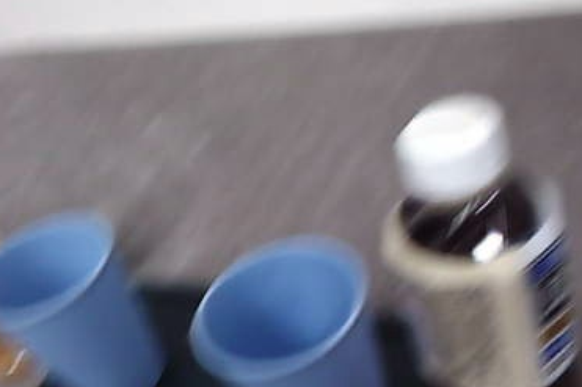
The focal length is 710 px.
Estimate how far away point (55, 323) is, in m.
0.37
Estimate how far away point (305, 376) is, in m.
0.30
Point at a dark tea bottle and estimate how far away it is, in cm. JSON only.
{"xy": [474, 246], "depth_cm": 22.7}
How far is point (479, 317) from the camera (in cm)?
23.9
